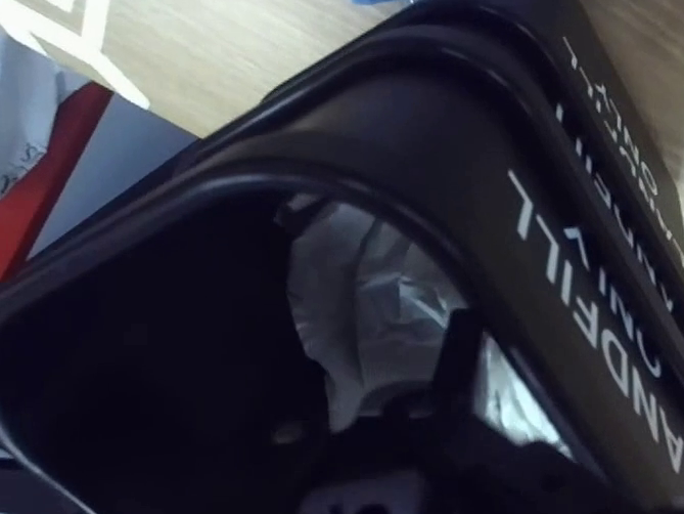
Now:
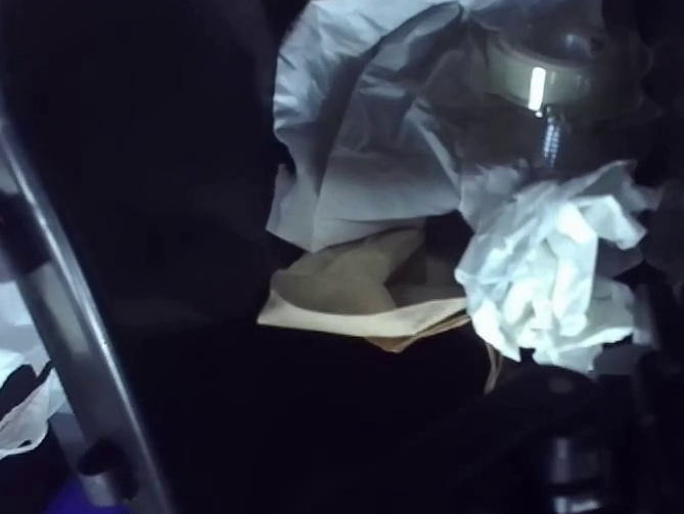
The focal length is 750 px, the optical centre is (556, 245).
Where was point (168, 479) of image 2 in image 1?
moved
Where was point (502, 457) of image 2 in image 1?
on the gripper
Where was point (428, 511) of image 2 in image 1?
on the gripper
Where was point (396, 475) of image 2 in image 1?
on the gripper
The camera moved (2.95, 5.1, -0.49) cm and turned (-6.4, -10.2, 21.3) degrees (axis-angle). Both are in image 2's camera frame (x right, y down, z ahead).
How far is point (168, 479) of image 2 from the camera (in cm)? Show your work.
Match in image 1: it moved, so can't triangulate
Depth: about 14.7 cm
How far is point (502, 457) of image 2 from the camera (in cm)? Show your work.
Match in image 1: it moves with the camera, so can't triangulate
Depth: about 10.2 cm
